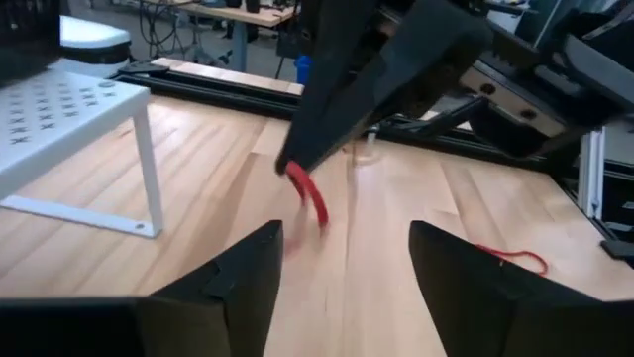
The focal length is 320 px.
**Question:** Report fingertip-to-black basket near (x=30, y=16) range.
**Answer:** 9.0 inches

